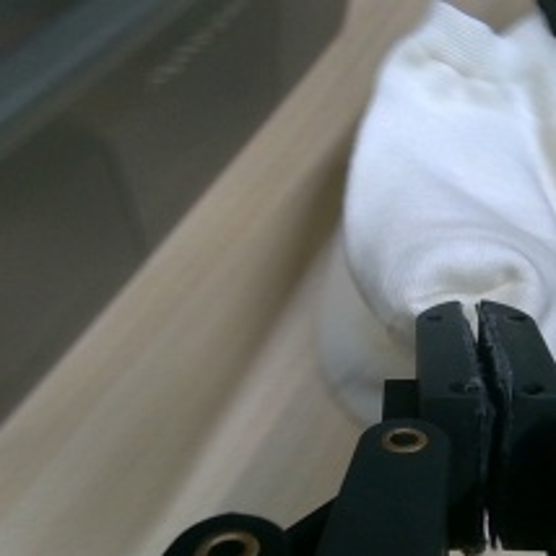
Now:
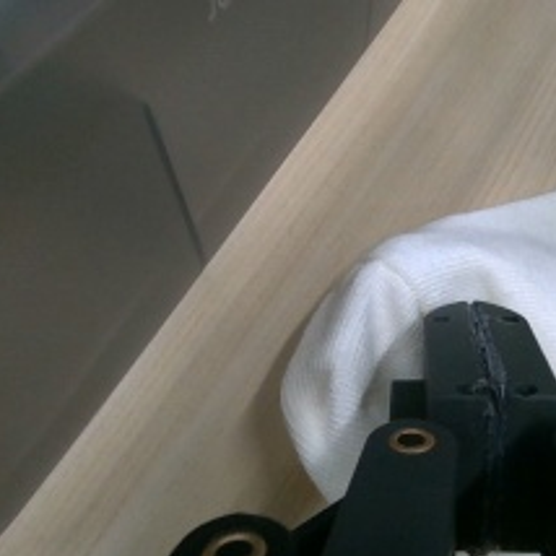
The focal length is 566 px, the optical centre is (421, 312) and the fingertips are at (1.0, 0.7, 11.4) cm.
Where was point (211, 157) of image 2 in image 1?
[156, 175]
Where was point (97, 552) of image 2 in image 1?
[61, 454]
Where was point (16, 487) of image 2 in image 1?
[3, 402]
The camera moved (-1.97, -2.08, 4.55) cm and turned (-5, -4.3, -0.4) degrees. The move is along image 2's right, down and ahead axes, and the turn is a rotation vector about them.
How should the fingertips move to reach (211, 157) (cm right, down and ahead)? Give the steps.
In image 1: (156, 175)
Lens distortion: small
Without the rotation = (156, 175) rotated by (5, 4.3, 0.4) degrees = (201, 125)
Parallax in y = 125 − 157 = -32 px
Pixels from centre = 125 − 312 = -187 px
Depth = (focal length × move down − pixels from centre × move ahead) / parallax = (566 × (-2.08) − (-187) × 4.55) / (-32) = (-1177.28 − (-850.85)) / (-32) = -326.43 / (-32) = 10.2 cm
Right of the camera = (x − centre x) × depth / focal length = (211 − 421) × 10.2 / 566 = -3.8 cm
Down from the camera = (y − centre y) × depth / focal length = (157 − 312) × 10.2 / 566 = -2.8 cm
Offset = (right, down, depth) − fingertips = (-3.8, -2.8, 10.2) − (1.0, 0.7, 11.4) = (-4.8, -3.5, -1.2) cm
If I closed now, would that point be between the fingertips? no
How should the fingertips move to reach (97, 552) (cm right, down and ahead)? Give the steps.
In image 1: (61, 454)
Lens distortion: small
Without the rotation = (61, 454) rotated by (5, 4.3, 0.4) degrees = (123, 395)
Parallax in y = 395 − 552 = -157 px
Pixels from centre = 395 − 312 = 83 px
Depth = (focal length × move down − pixels from centre × move ahead) / parallax = (566 × (-2.08) − 83 × 4.55) / (-157) = (-1177.28 − 377.65) / (-157) = -1554.93 / (-157) = 9.9 cm
Right of the camera = (x − centre x) × depth / focal length = (97 − 421) × 9.9 / 566 = -5.7 cm
Down from the camera = (y − centre y) × depth / focal length = (552 − 312) × 9.9 / 566 = 4.2 cm
Offset = (right, down, depth) − fingertips = (-5.7, 4.2, 9.9) − (1.0, 0.7, 11.4) = (-6.7, 3.5, -1.5) cm
If I closed now, would that point be between the fingertips? no
